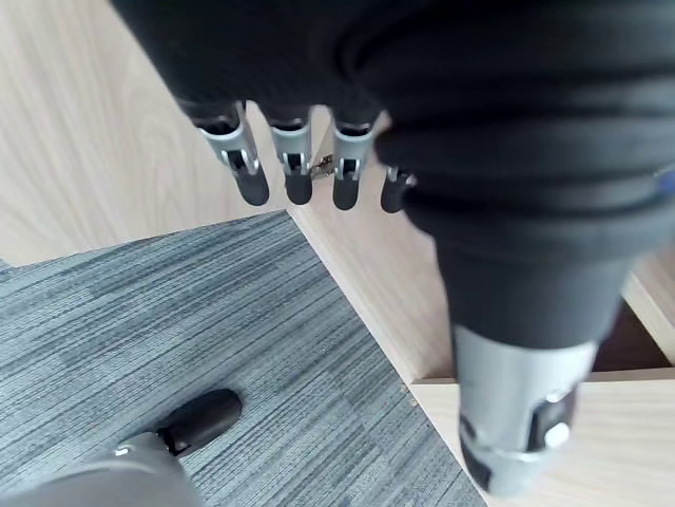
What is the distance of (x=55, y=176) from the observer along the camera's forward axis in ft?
1.026

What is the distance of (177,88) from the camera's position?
2.59 inches

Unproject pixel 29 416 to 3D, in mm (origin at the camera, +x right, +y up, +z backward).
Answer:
(-440, -215, -435)

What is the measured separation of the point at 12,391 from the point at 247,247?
39.0cm

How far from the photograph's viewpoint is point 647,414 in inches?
10.51

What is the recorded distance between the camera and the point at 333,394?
0.586 m

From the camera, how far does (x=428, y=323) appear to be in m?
0.639

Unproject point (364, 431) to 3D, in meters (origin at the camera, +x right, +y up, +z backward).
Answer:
(0.035, -0.311, -0.584)

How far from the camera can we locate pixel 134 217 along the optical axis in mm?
437

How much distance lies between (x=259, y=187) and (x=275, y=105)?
81mm

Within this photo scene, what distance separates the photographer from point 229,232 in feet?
2.018

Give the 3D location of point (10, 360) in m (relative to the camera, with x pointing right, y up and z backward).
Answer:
(-0.479, -0.141, -0.447)

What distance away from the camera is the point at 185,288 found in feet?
1.821

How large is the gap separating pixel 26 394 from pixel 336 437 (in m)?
0.467

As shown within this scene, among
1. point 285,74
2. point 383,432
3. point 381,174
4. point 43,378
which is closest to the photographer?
point 285,74

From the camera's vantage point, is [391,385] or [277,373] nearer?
[277,373]

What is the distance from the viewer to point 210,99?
0.067 meters

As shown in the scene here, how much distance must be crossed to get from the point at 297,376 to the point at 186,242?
31.7cm

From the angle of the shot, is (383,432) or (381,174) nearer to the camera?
(383,432)

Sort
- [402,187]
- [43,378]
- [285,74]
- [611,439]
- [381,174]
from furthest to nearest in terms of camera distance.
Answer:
[381,174], [43,378], [611,439], [402,187], [285,74]

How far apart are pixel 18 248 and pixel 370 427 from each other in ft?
1.946

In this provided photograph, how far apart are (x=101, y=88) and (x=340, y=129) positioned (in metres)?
0.252

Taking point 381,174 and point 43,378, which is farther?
point 381,174
